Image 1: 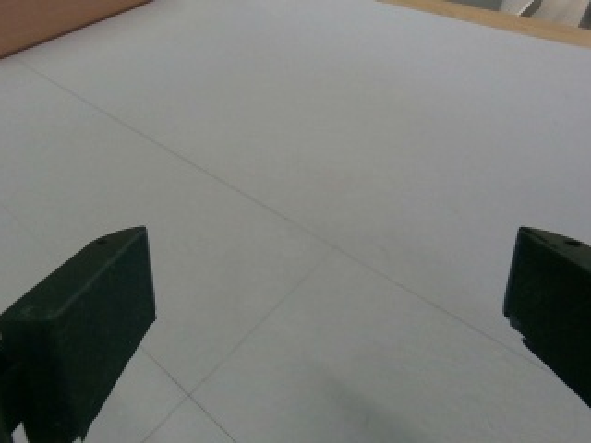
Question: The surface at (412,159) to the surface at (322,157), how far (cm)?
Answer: approximately 5.4 centimetres

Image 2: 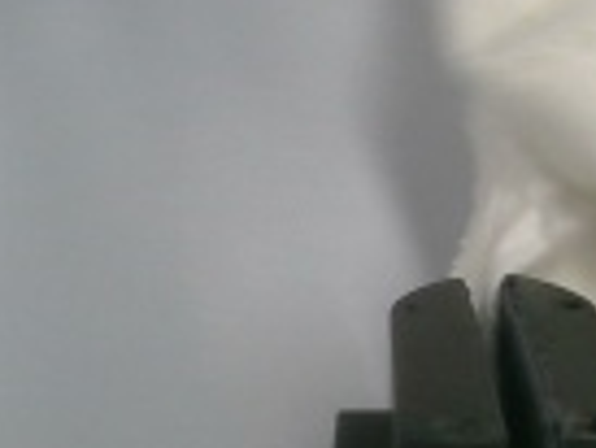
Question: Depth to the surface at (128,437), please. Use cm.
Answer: approximately 14.0 centimetres

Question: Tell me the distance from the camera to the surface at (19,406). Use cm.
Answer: approximately 14.5 centimetres

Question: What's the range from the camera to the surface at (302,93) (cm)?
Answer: approximately 16.9 centimetres

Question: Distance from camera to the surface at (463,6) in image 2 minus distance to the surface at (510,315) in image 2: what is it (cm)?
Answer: approximately 7.3 centimetres

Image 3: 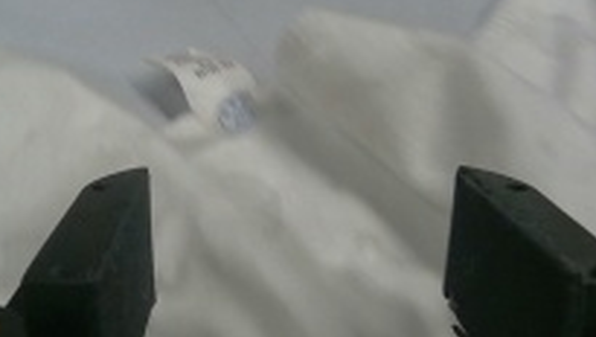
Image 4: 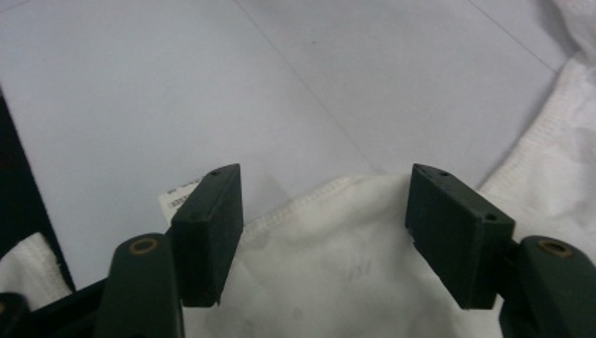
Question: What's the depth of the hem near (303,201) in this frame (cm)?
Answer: approximately 11.3 centimetres

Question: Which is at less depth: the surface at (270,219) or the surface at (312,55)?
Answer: the surface at (270,219)

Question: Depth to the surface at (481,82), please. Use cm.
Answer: approximately 12.9 centimetres

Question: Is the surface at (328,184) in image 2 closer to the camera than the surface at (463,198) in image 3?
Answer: no

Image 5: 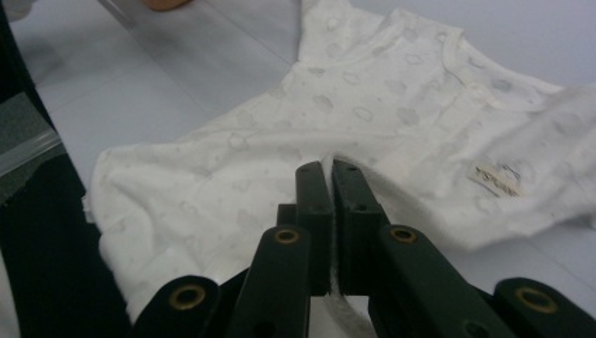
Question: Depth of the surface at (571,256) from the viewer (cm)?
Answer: approximately 18.2 centimetres

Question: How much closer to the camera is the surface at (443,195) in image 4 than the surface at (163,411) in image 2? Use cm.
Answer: 6.4 centimetres

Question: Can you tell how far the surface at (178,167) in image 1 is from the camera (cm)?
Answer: approximately 24.6 centimetres

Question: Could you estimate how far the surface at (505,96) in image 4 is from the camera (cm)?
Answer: approximately 12.7 centimetres

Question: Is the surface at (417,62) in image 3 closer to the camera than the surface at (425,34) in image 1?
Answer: yes

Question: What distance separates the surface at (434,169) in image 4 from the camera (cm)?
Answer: approximately 8.9 centimetres

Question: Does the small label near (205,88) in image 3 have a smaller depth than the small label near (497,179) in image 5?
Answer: yes

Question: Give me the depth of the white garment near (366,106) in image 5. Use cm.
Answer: approximately 25.6 centimetres

